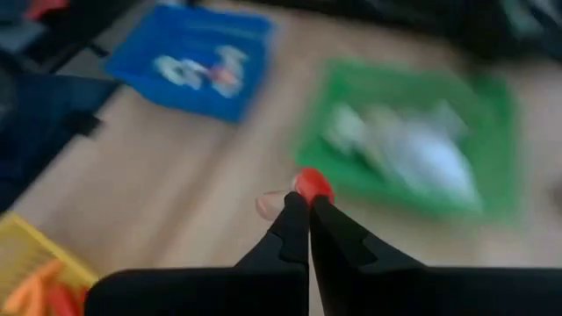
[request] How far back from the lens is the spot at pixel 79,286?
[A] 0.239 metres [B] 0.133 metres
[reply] [A]
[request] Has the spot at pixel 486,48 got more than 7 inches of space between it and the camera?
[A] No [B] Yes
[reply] [B]
